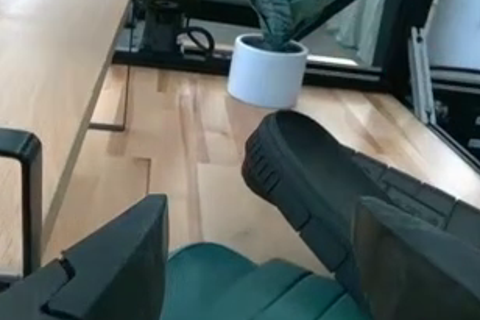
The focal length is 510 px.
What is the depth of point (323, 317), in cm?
23.5
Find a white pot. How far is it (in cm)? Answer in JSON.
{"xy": [265, 71], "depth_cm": 65.5}
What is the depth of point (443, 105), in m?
0.787
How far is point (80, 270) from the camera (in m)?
0.069
